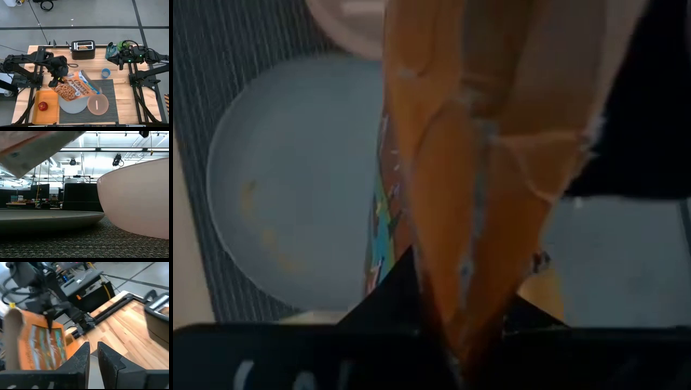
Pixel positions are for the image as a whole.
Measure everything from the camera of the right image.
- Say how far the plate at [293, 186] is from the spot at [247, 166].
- 0.047 m
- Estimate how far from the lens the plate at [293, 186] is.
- 0.349 m
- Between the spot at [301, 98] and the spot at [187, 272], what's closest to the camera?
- The spot at [187, 272]
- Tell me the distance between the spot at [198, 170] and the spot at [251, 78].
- 0.106 m
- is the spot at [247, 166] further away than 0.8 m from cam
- No
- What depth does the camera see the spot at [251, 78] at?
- 0.340 m
